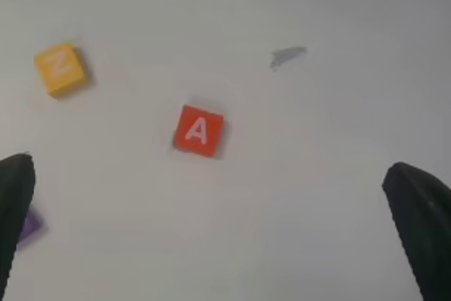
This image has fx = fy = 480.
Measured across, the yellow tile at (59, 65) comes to 3 cm.
